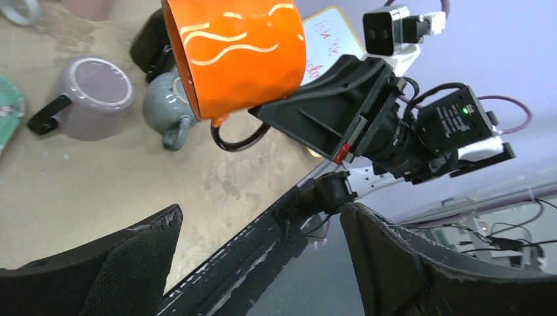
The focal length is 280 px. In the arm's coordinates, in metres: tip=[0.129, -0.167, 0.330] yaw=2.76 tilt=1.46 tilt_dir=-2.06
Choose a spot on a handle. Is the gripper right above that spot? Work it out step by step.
Handle: pixel (41, 124)
Spot straight below the gripper: (84, 285)
Offset right in the image ≈ -0.112 m
Offset up in the image ≈ 0.155 m
Image right, in the arm's axes = (cos(yaw), sin(yaw)) = (cos(2.76), sin(2.76)) = (-0.928, 0.372)
Image up, in the arm's axes = (-sin(yaw), cos(yaw)) = (-0.372, -0.928)
Move = offset right · image right + offset up · image up = -0.112 · (-0.928, 0.372) + 0.155 · (-0.372, -0.928) = (0.046, -0.186) m
New position = tip + move = (0.129, -0.167) + (0.046, -0.186) = (0.175, -0.353) m
Distance to move = √(0.046² + (-0.186)²) = 0.192 m
Lined up (within 0.02 m)? 0.192 ≥ 0.02, so no
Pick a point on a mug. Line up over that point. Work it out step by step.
Mug: pixel (91, 98)
Spot straight below the gripper: (84, 285)
Offset right in the image ≈ -0.083 m (as if seen from straight overhead; perspective puts the point's pixel right of the landing spot)
Offset up in the image ≈ 0.189 m
Image right, in the arm's axes = (cos(yaw), sin(yaw)) = (cos(2.76), sin(2.76)) = (-0.928, 0.372)
Image up, in the arm's axes = (-sin(yaw), cos(yaw)) = (-0.372, -0.928)
Move = offset right · image right + offset up · image up = -0.083 · (-0.928, 0.372) + 0.189 · (-0.372, -0.928) = (0.007, -0.206) m
New position = tip + move = (0.129, -0.167) + (0.007, -0.206) = (0.136, -0.373) m
Distance to move = √(0.007² + (-0.206)²) = 0.206 m
Lined up to begin with (within 0.02 m)? 0.206 ≥ 0.02, so no
